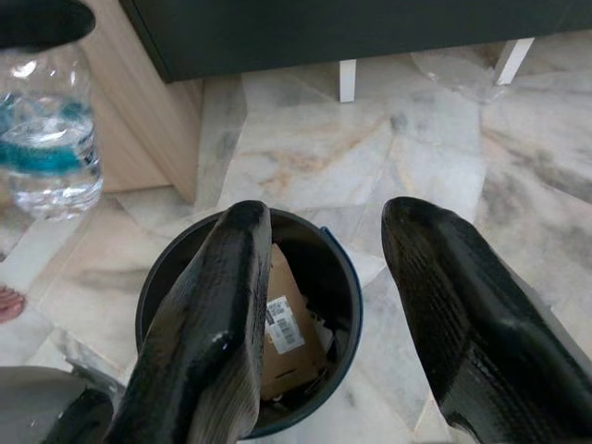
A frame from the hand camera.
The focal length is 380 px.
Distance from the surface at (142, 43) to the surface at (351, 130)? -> approx. 51.7 centimetres
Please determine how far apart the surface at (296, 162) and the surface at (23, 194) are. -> approx. 73.2 centimetres
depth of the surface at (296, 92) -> approx. 103.7 centimetres
